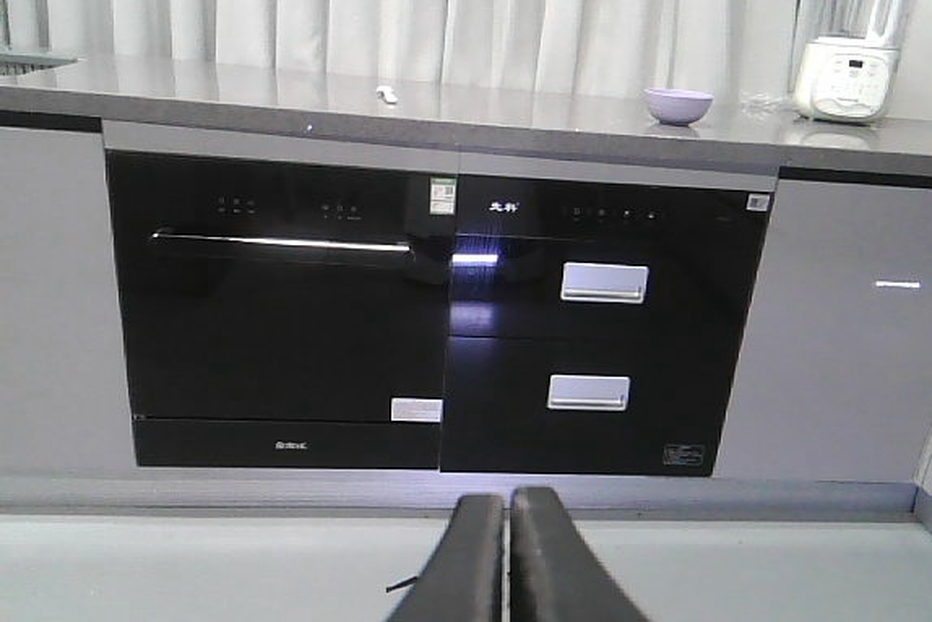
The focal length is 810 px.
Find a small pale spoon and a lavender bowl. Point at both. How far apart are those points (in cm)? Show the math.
Small pale spoon: at (387, 96), depth ≈ 155.3 cm
Lavender bowl: at (681, 104), depth ≈ 152.3 cm
Gap in the image plane ≈ 55.7 cm
Depth gap = 155.3 − 152.3 = 3.0 cm
Total distance = √(gap in the image plane² + depth gap²) = √(55.7² + 3.0²) = 55.8 cm
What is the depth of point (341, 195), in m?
1.416
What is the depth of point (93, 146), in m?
1.335
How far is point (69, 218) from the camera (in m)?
1.375
